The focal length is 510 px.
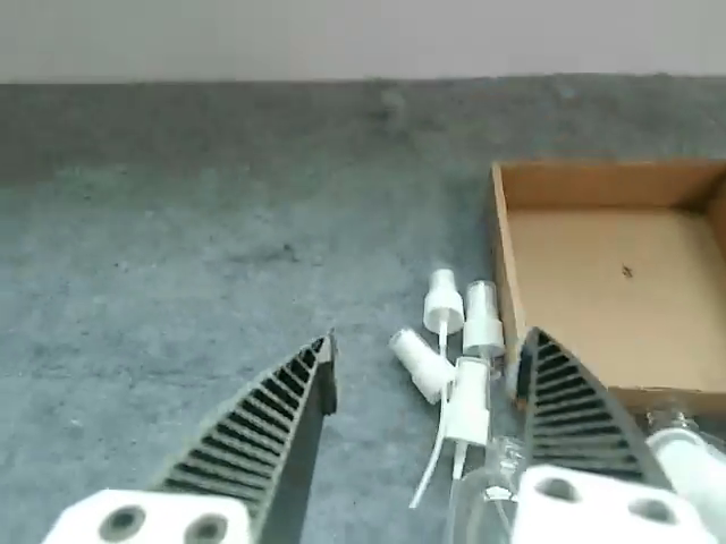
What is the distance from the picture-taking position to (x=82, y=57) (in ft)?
1.46

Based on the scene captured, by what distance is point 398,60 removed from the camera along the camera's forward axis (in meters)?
0.44

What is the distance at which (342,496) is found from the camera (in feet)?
0.82

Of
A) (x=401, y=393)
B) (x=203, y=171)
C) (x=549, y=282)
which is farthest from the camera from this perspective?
(x=203, y=171)

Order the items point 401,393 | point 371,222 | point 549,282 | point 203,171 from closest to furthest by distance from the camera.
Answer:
1. point 401,393
2. point 549,282
3. point 371,222
4. point 203,171

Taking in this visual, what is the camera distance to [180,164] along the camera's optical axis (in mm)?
395

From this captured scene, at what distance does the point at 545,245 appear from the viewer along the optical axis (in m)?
0.33

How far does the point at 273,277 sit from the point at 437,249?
10.7 cm

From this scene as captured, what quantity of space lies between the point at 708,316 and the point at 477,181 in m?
0.16

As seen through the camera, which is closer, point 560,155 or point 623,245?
point 623,245

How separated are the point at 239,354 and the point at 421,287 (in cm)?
11.6

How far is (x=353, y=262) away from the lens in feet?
1.09

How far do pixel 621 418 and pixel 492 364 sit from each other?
0.19 m

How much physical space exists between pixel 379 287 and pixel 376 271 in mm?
12

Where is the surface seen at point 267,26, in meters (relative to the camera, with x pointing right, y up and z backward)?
(-0.078, 0.201, -0.421)

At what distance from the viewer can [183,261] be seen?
34.1cm

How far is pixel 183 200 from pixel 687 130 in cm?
37.7

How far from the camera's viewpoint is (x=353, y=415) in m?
0.27

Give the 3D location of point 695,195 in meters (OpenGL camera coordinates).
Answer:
(0.218, 0.050, -0.338)

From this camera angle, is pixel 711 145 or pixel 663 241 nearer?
pixel 663 241

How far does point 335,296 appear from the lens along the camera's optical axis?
1.044 ft

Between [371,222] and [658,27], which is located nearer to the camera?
[371,222]

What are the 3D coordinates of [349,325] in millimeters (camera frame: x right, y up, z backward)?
(-8, -32, -305)
